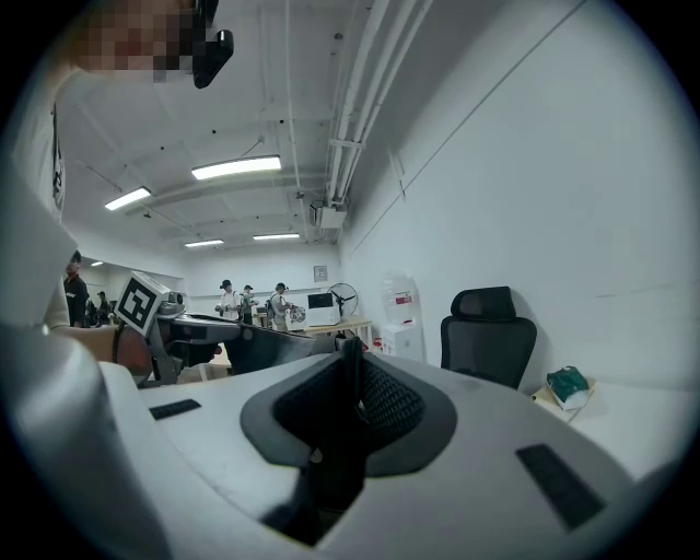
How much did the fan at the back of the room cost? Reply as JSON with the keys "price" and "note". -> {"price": null, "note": "The photo doesn't show what the fan cost."}
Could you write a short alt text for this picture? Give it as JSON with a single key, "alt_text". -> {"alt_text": "Fisheye view of a white-walled workspace, with part of a gripper in the foreground and several people standing in the background."}
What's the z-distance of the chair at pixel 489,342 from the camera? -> The estimated depth of the chair at pixel 489,342 from the camera is 0.66 m.
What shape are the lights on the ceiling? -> Long rectangles
